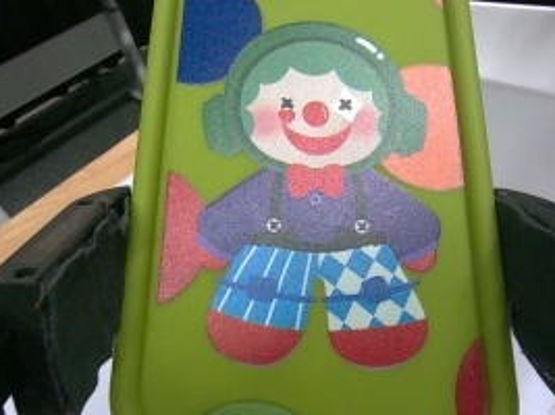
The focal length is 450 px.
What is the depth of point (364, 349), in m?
0.078
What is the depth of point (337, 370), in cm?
7.7
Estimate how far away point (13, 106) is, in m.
1.562
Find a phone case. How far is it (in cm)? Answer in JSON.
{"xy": [312, 330], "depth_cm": 7.8}
